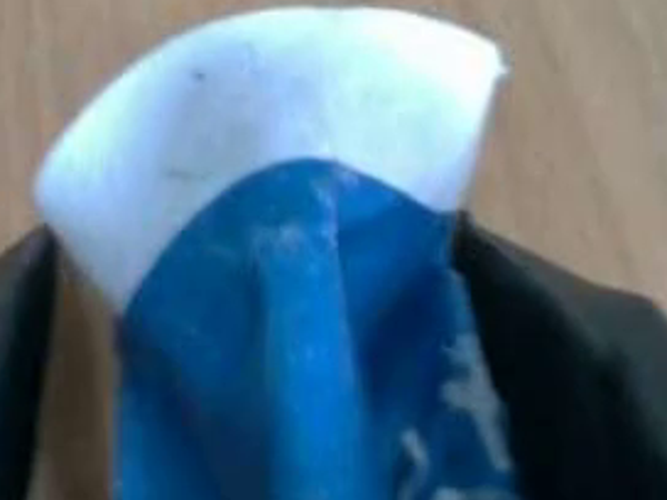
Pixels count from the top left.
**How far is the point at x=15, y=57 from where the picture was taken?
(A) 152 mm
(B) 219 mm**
(A) 152 mm

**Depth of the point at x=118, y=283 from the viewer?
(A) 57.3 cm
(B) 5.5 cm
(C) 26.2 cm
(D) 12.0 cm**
(D) 12.0 cm

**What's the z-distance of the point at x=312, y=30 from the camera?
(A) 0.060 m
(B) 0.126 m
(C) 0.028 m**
(B) 0.126 m

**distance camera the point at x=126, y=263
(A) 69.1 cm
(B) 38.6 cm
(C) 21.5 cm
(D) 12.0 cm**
(D) 12.0 cm

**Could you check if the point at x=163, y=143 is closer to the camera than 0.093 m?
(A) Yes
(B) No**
(B) No

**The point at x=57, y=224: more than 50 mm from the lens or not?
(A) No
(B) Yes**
(B) Yes

